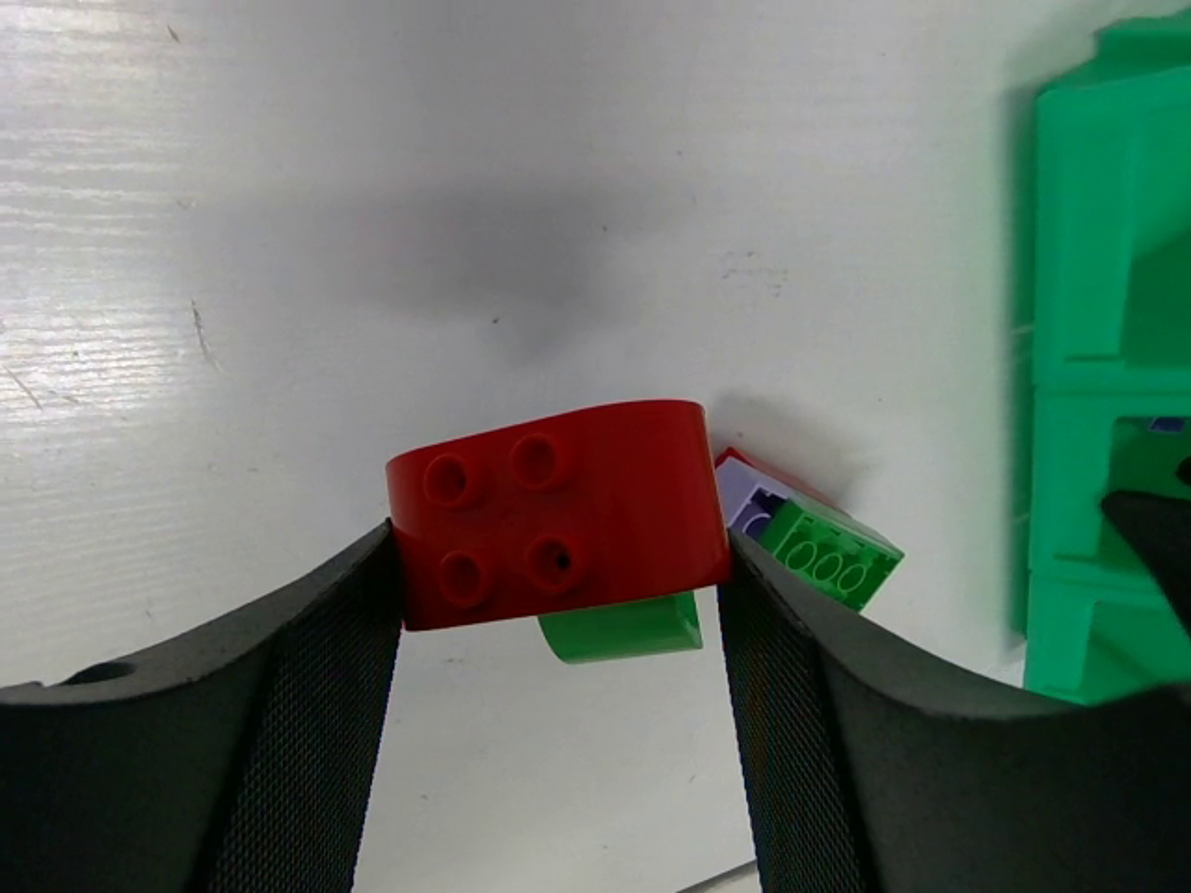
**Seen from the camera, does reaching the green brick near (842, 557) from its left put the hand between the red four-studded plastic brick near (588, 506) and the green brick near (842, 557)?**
yes

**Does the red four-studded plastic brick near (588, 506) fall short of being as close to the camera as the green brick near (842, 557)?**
no

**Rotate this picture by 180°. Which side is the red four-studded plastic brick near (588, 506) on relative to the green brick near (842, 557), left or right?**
right

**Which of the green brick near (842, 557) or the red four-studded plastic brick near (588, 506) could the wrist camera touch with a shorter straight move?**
the red four-studded plastic brick

